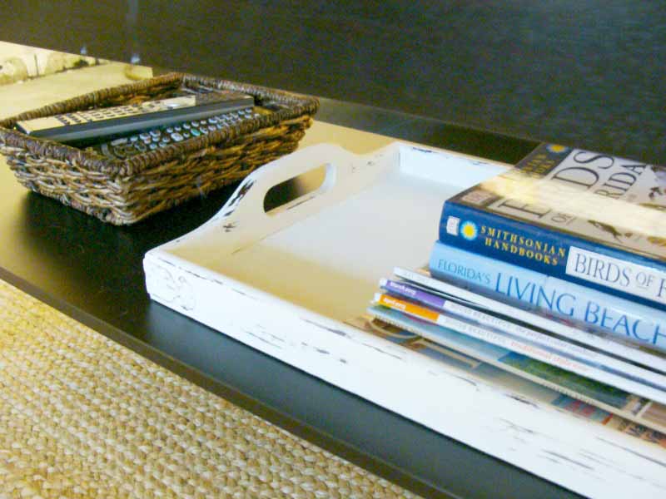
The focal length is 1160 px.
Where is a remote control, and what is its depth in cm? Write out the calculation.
Pixel: (134, 117)
Edge pixels: (17, 129), (252, 99)
Span in pixels = √((252 - 17)² + (129 - 99)²) = 237 px
True span ≈ 19.0 cm
Depth = focal length × true span / span in pixels = 1160 × 19.0 / 237 = 93.0 cm
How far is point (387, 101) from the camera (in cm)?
64.6
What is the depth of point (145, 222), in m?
0.886
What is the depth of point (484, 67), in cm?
61.8
